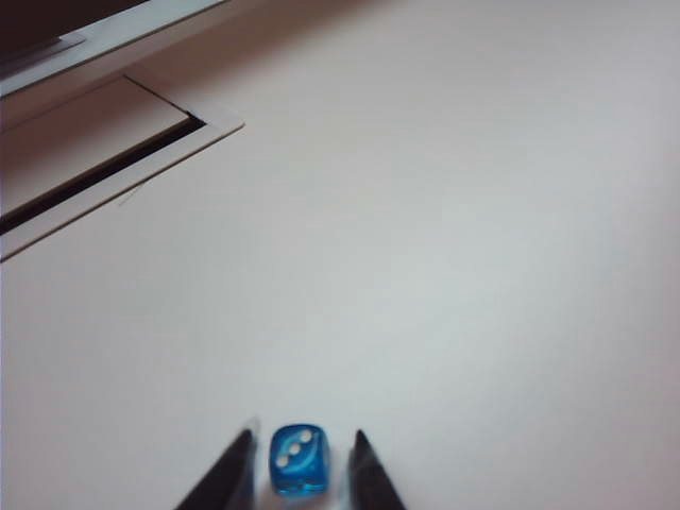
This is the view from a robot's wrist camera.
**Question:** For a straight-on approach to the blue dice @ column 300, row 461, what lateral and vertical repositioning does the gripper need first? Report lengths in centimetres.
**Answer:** Left 0.1cm, down 0.5cm

